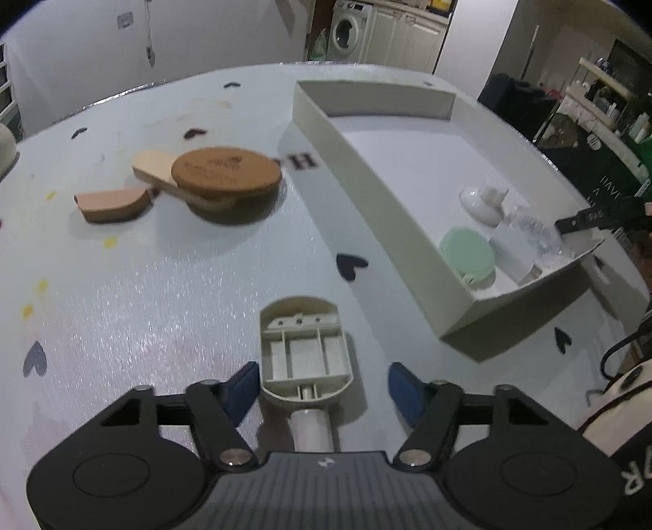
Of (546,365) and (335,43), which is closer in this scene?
(546,365)

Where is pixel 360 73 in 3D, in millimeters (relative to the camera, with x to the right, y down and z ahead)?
(70, -443, 478)

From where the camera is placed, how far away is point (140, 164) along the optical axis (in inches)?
9.38

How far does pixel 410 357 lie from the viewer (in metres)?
0.191

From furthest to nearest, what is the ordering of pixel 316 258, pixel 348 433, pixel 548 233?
pixel 548 233, pixel 316 258, pixel 348 433

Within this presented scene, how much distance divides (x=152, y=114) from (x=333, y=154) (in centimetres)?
28.7

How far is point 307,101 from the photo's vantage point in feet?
0.888

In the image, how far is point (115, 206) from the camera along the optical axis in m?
0.206

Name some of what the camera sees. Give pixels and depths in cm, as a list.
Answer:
- white stub (306, 355): 15.3 cm
- round brown cork coaster (226, 173): 22.5 cm
- white glitter-textured table (163, 294): 18.9 cm

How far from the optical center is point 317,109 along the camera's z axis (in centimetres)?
25.8

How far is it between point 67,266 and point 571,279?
19.91 inches

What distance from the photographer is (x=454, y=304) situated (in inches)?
6.87

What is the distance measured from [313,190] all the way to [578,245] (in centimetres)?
32.8

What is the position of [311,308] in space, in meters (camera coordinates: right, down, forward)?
(-0.008, 0.006, 0.172)

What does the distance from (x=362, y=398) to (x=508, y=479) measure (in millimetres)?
129

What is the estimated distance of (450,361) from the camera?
193mm

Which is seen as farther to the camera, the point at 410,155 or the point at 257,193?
the point at 410,155

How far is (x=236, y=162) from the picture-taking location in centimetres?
24.4
